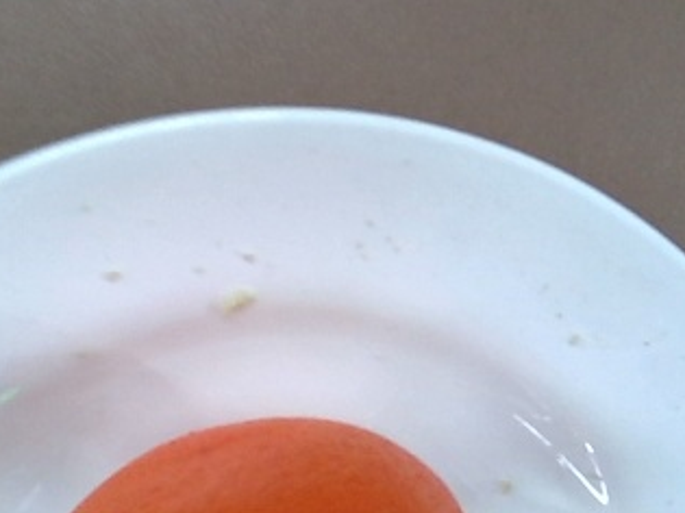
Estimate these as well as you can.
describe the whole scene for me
A white round plate with a raised rim sits on a plain brown surface, cut off by the frame. A smooth, rounded orange object is on it, only its top in view at the bottom edge. The plate has some small crumbs or specks scattered on it and a few shiny glints on the right.
Say the depth of the plate near (351, 253). Answer in cm. Tell me briefly.
15.0 centimeters or so.
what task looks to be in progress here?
Not clear from this frame, but it may be picking up or placing the item on the dish.
Where along the depth axis is pixel (279, 164), counting from the camera in cm? Tell me briefly.
Somewhere near 13.8 centimeters.
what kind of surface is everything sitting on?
A plain brown surface, likely a tabletop.
